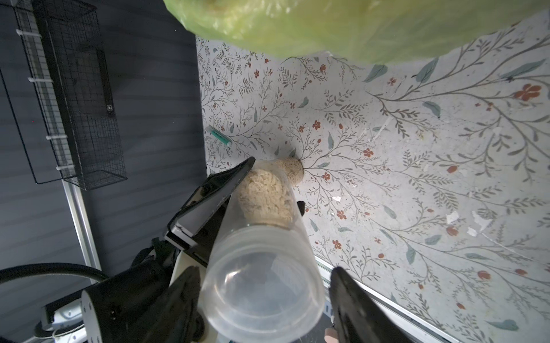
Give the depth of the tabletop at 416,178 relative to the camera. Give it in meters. around 0.276 m
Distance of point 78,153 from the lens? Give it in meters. around 0.504 m
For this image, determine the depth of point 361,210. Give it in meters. around 0.343 m
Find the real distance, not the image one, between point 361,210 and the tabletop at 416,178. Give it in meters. around 0.099 m
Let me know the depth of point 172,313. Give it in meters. around 0.071 m
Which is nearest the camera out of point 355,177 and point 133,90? point 355,177
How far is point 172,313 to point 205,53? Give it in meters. around 0.668 m
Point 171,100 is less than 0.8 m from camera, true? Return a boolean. true
